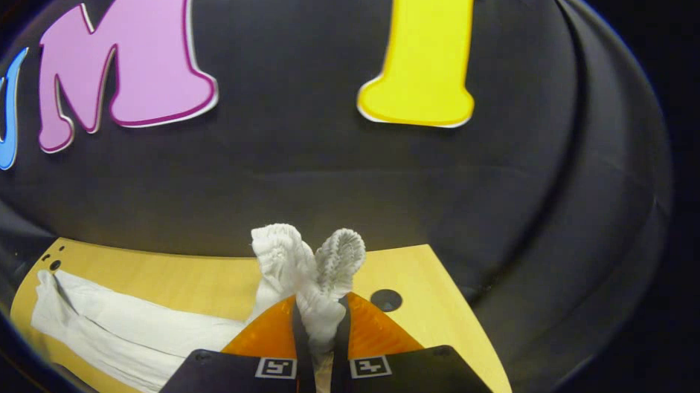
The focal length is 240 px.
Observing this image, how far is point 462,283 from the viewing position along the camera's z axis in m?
0.56

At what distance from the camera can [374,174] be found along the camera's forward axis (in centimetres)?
36.0

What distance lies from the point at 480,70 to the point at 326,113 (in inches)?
9.91

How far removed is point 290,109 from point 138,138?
8.76 inches

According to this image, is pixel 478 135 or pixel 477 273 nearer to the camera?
pixel 478 135

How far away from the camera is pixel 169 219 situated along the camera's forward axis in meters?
0.33

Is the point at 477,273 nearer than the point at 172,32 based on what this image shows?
No

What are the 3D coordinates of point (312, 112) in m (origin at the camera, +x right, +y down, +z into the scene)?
(-0.044, -0.117, 0.273)

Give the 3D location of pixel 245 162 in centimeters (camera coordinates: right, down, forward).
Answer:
(-14.0, -5.2, 29.5)

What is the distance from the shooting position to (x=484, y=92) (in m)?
0.30

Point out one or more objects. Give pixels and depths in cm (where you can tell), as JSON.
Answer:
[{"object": "gathered elastic waist", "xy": [306, 261]}, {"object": "wooden table", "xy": [186, 280], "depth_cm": 32.9}]

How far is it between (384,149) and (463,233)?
33.4 cm

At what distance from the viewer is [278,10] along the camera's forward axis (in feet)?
0.58

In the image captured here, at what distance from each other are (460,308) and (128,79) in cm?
61.3

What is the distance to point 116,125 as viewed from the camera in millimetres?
194

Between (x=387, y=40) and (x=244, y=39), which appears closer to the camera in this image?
(x=244, y=39)

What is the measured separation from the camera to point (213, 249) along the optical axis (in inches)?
15.55

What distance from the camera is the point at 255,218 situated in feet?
1.20
